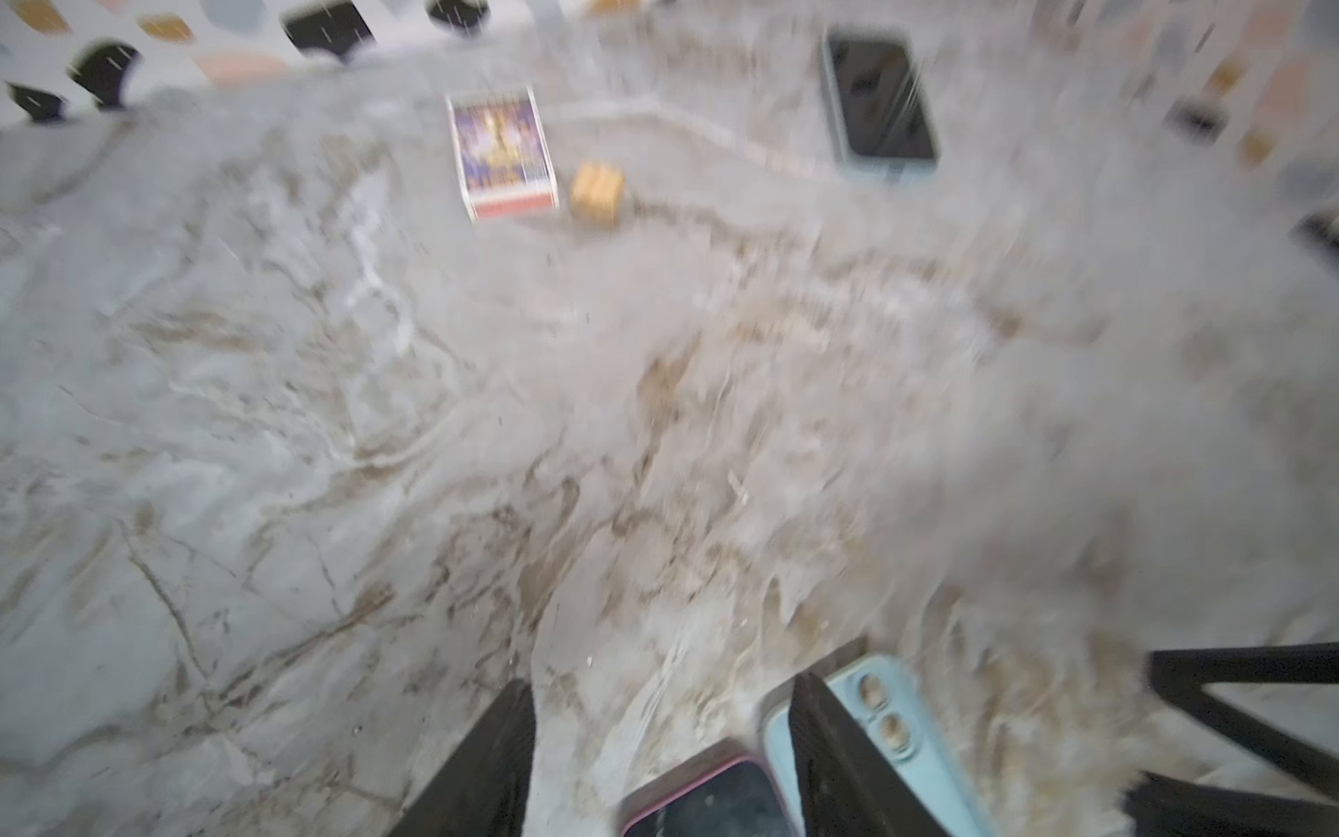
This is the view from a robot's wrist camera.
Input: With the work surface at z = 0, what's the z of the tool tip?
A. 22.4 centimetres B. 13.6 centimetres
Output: B.
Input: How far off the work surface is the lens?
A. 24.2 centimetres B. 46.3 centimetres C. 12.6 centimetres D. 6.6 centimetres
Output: A.
